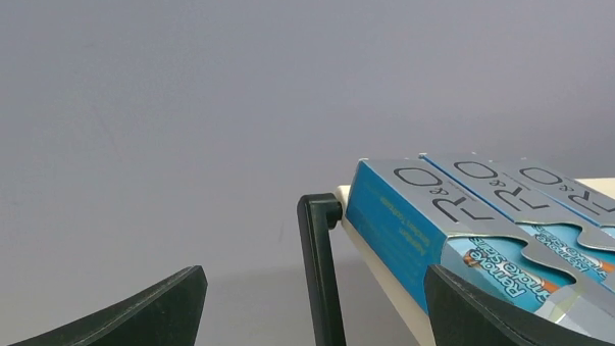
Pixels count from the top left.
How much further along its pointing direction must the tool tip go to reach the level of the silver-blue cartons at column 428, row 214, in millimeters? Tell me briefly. 44 millimeters.
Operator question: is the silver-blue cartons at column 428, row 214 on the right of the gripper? yes
